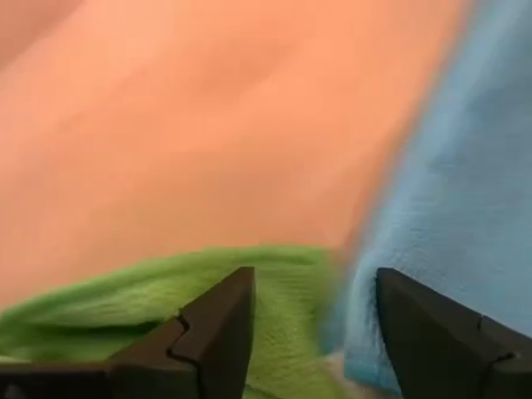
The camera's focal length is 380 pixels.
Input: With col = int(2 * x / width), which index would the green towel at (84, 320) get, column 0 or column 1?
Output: column 0
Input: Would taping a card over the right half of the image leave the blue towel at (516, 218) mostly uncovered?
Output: no
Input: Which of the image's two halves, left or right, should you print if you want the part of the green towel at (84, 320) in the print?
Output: left
